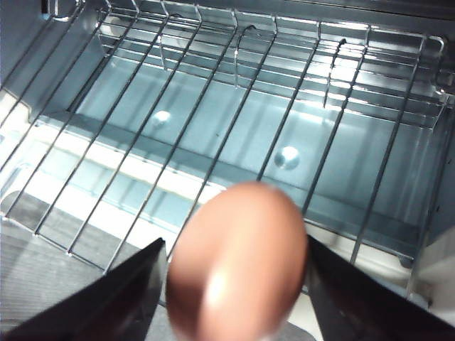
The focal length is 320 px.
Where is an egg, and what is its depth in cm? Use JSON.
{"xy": [236, 273], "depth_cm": 9.1}
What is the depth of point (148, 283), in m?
0.100
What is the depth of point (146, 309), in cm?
10.0
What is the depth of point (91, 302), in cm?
7.8
